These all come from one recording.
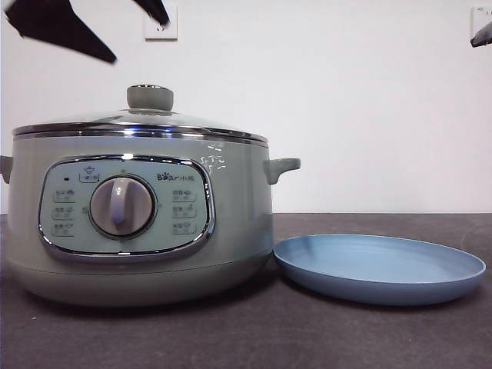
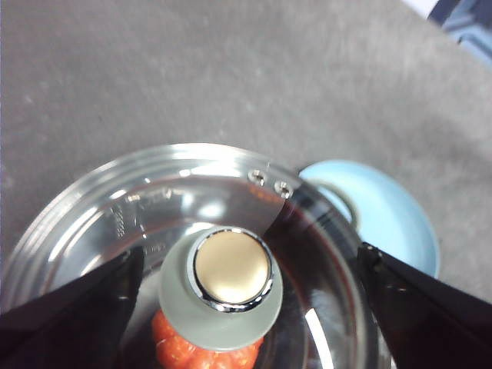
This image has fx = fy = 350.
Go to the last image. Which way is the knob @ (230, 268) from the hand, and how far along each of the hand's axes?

left 1.1 centimetres, then down 3.2 centimetres, then forward 3.8 centimetres

